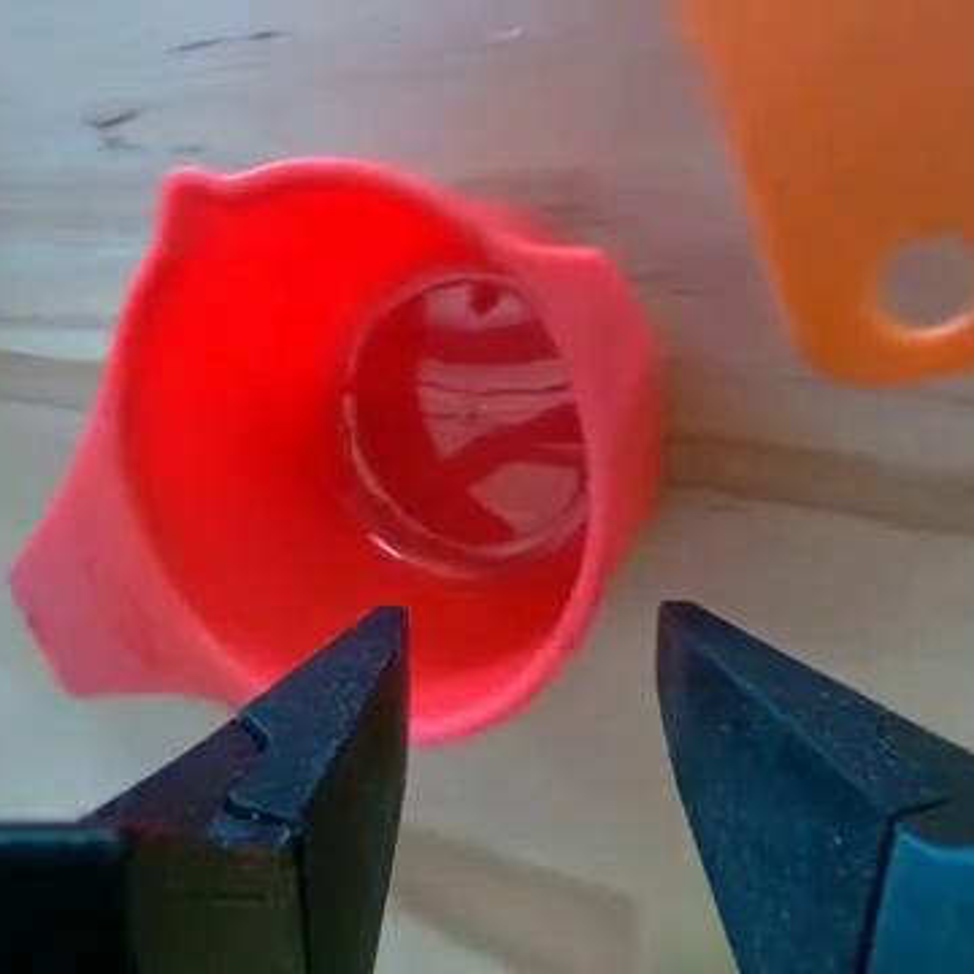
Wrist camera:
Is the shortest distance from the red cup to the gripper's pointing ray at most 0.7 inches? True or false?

false

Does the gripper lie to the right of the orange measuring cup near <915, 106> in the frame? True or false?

false

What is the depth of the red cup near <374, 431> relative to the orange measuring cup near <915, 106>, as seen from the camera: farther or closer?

farther

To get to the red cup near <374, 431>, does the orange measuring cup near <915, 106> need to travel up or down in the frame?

down

